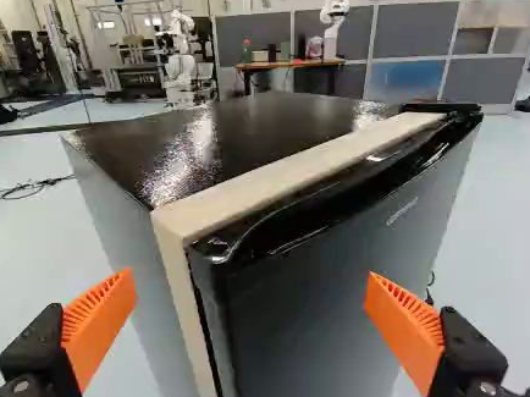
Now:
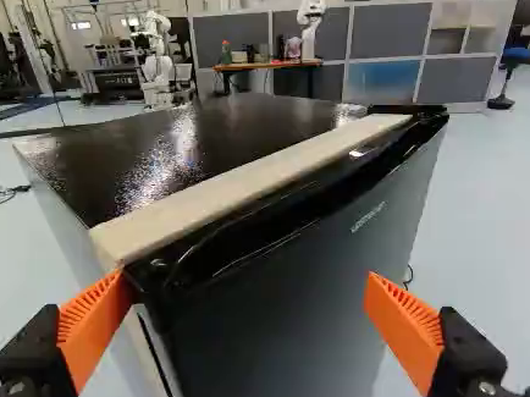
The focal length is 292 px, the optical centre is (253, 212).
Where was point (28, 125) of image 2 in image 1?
[56, 121]
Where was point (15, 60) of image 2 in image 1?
[42, 58]
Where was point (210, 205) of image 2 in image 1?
[258, 194]
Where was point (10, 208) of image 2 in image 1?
[39, 200]
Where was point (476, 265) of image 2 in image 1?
[500, 271]
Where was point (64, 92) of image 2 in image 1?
[88, 90]
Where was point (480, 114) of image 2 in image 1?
[508, 116]
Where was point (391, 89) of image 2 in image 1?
[415, 89]
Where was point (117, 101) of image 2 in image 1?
[139, 100]
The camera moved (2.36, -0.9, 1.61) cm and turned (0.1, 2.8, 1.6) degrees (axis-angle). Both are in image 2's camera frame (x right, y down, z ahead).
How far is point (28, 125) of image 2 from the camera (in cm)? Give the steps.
Match in image 1: (56, 121)
Lens distortion: small
Corrected for the turn = (56, 121) rotated by (-0.1, -2.8, -1.6) degrees = (32, 124)
Disparity in x = 32 − 28 = 4 px, too small to triangulate
Estimated depth ≈ 428.8 cm
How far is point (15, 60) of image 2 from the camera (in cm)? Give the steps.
Match in image 1: (42, 58)
Lens distortion: small
Corrected for the turn = (42, 58) rotated by (-0.1, -2.8, -1.6) degrees = (15, 59)
Disparity in y = 59 − 60 = -1 px, too small to triangulate
Estimated depth ≈ 603.9 cm
